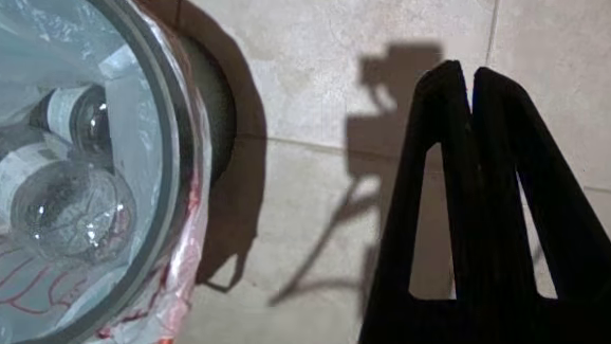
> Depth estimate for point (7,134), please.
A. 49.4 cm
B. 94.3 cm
A
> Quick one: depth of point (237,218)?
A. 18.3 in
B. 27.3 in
B
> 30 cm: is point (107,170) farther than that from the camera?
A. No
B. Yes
B
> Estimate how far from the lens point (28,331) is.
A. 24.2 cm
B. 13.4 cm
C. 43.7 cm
C
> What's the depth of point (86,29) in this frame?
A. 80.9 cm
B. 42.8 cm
B
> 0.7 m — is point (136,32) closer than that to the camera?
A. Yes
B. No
A
